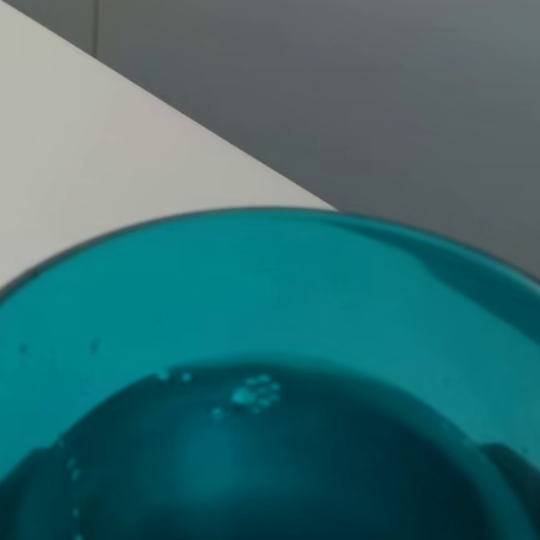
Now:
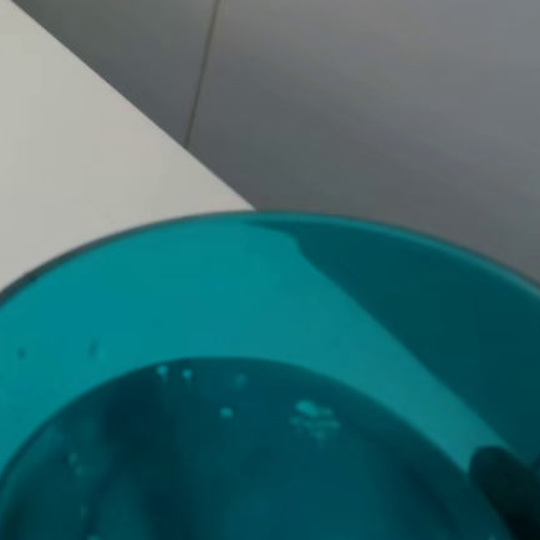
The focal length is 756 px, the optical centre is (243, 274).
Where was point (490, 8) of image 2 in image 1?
out of view
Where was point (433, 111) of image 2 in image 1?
out of view
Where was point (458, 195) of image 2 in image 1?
[448, 46]
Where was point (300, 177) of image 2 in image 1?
[232, 74]
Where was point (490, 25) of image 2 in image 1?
out of view
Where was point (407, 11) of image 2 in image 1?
out of view
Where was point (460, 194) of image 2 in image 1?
[451, 43]
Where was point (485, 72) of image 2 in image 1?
out of view
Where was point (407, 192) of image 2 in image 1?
[376, 59]
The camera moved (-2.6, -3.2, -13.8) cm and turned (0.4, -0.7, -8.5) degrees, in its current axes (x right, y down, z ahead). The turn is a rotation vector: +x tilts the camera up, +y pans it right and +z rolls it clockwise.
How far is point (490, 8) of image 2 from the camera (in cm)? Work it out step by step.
Match in image 1: out of view, so can't triangulate
Depth by eye ≈ 40.3 cm
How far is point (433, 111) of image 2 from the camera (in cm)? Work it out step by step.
Match in image 1: out of view, so can't triangulate
Depth by eye ≈ 44.9 cm
